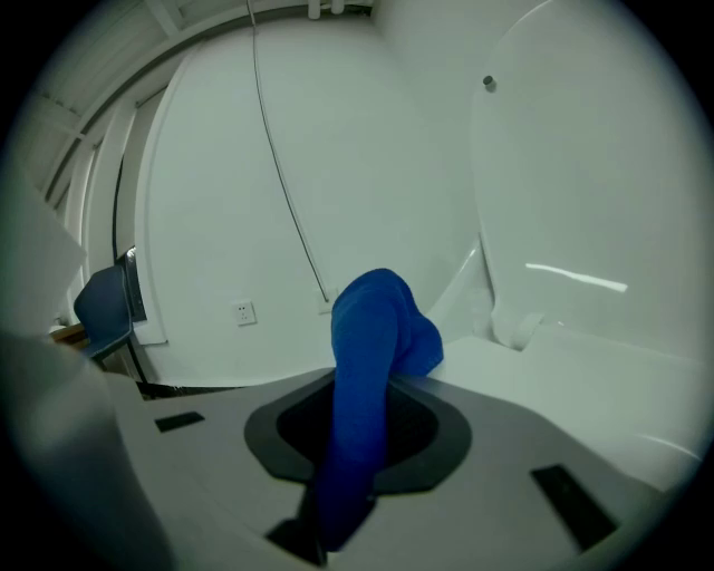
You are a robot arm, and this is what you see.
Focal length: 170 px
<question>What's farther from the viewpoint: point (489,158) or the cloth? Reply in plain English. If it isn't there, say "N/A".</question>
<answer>Comparing how far point (489,158) and the cloth are from the camera, the farther is point (489,158).</answer>
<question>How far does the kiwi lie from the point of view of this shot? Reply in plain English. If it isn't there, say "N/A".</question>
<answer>N/A</answer>
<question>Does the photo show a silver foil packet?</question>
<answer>no</answer>
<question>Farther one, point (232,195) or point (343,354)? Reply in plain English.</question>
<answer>Between point (232,195) and point (343,354), the one lying at greater depth is point (232,195).</answer>
